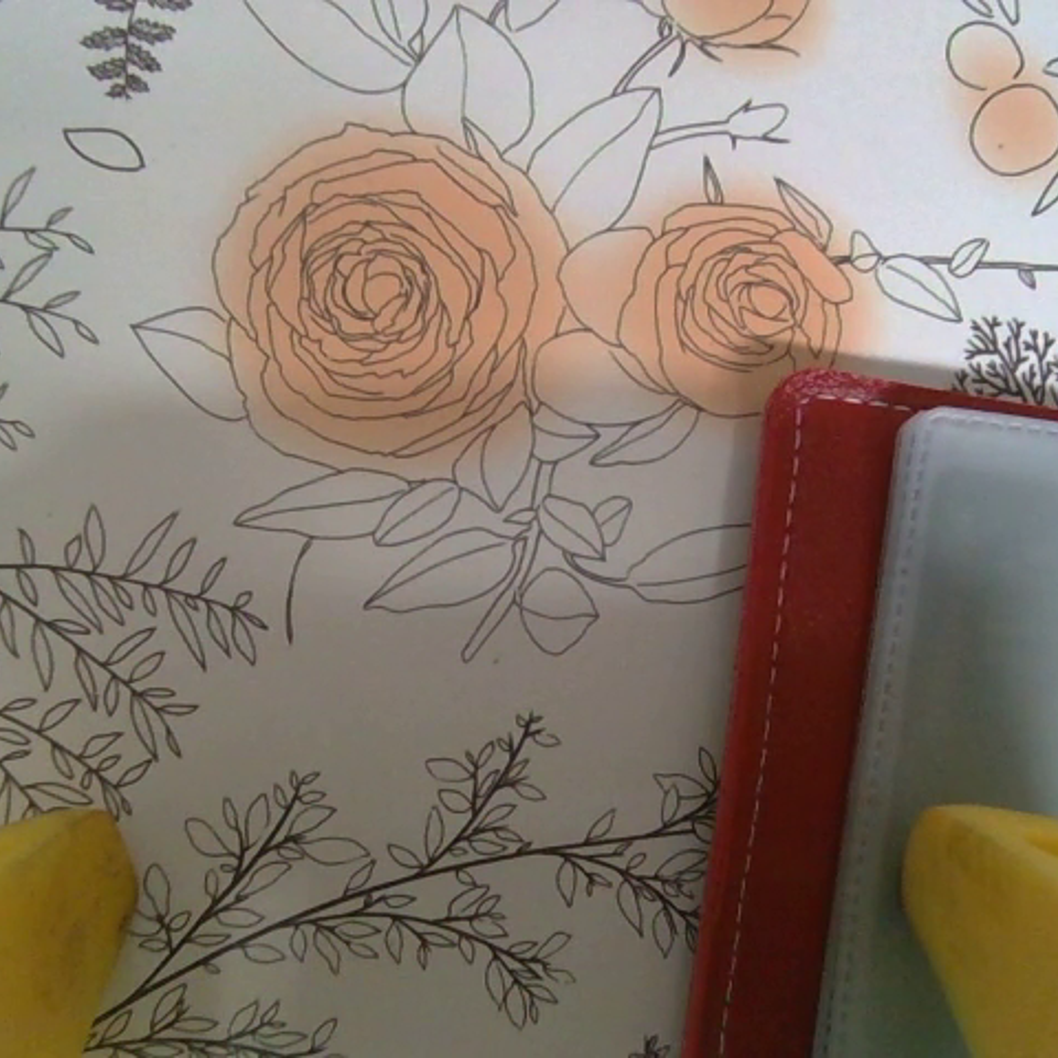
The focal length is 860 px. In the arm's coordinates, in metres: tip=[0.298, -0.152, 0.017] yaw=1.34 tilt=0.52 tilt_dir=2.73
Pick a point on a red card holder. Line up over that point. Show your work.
Red card holder: at (834, 424)
Where the gripper would land: (541, 831)
Gap right in the picture ≈ 0.033 m
Gap up in the picture ≈ 0.046 m
Picture right, in the arm's axes = (cos(yaw), sin(yaw)) = (cos(1.34), sin(1.34)) = (0.229, 0.973)
Picture up, in the arm's axes = (-sin(yaw), cos(yaw)) = (-0.973, 0.229)
Move = gap right × picture right + gap up × picture up = 0.033 × (0.229, 0.973) + 0.046 × (-0.973, 0.229) = (-0.037, 0.043) m
Goal = tip + move = (0.298, -0.152) + (-0.037, 0.043) = (0.261, -0.109) m
Length of the move = √((-0.037)² + 0.043²) = 0.057 m
Lined up before moving (within 0.02 m)? 0.057 ≥ 0.02, so no
